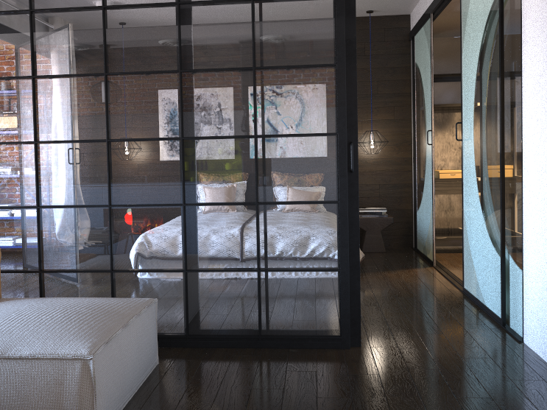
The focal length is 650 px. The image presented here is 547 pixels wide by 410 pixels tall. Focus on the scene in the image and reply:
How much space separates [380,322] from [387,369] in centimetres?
97

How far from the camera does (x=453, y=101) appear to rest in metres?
7.68

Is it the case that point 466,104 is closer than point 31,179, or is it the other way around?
point 31,179

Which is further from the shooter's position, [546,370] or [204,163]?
[204,163]

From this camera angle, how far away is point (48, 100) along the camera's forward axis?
3680 millimetres

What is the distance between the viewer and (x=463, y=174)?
16.7 ft

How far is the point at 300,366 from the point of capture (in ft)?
11.0

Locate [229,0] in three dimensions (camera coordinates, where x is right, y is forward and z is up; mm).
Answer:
(-244, 3568, 1129)

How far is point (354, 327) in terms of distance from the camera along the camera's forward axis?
369cm

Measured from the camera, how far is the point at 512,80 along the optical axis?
3905mm

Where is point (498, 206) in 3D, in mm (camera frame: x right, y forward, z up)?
(1400, 4154, -8)

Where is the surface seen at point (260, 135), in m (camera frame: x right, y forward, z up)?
(-0.07, 3.61, 0.38)

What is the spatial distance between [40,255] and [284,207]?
4.74ft

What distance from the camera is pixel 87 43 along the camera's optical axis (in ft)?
12.0

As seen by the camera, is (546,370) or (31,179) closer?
(546,370)

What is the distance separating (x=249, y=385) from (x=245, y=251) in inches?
32.7

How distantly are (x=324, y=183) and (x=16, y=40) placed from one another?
194 centimetres

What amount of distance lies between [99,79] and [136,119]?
314 millimetres

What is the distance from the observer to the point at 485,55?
14.3ft

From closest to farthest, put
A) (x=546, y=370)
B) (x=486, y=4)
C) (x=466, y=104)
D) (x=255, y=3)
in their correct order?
(x=546, y=370) → (x=255, y=3) → (x=486, y=4) → (x=466, y=104)

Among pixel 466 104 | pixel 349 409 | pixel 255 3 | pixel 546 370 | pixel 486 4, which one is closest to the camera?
pixel 349 409

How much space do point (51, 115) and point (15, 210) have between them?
59cm

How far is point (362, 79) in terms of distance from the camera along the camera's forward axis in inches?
304
